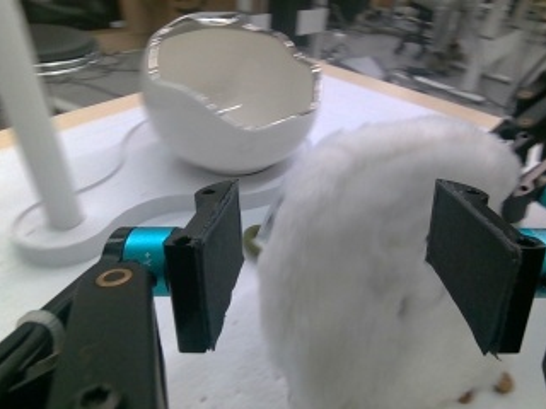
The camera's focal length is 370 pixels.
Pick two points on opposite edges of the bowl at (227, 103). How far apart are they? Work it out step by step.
Actual span ≈ 12.8 cm
Opposite edges: (142, 92), (318, 92)
Span in pixels = 318 − 142 = 176 px
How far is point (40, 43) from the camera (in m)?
0.899
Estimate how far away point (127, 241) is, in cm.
8.5
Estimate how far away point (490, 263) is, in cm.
7.4
